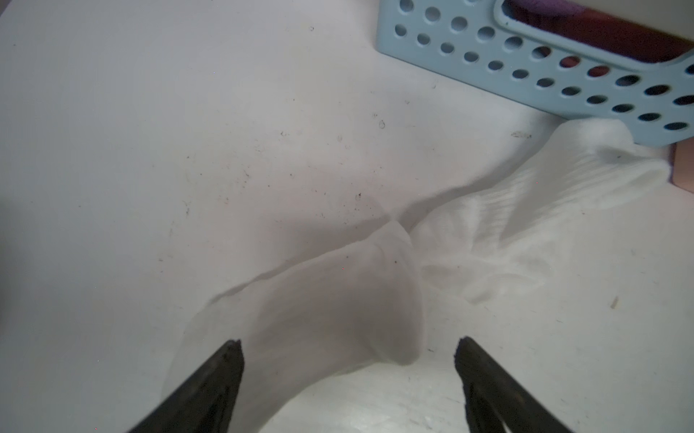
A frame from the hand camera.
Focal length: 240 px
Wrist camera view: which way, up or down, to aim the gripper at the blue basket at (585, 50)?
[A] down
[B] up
B
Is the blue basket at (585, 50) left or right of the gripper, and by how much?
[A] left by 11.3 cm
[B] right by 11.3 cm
B
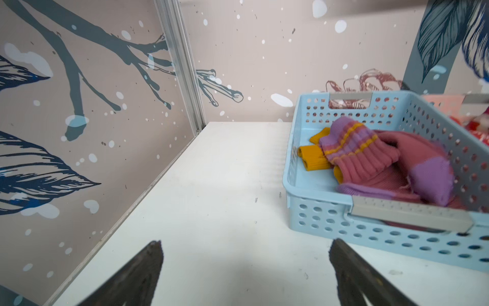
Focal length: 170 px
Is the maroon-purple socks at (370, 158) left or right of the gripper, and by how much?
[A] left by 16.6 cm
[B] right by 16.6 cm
B
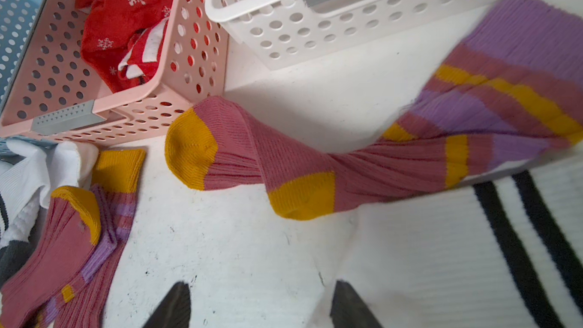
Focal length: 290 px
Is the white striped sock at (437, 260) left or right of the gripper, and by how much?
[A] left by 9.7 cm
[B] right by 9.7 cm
B
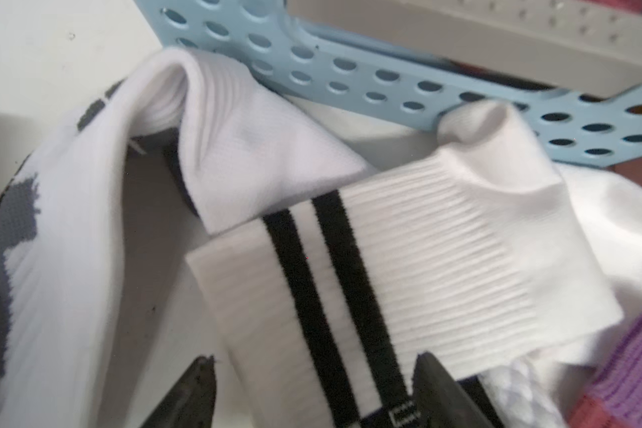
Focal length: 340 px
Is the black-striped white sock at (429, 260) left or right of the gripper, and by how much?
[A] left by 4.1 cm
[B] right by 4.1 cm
B
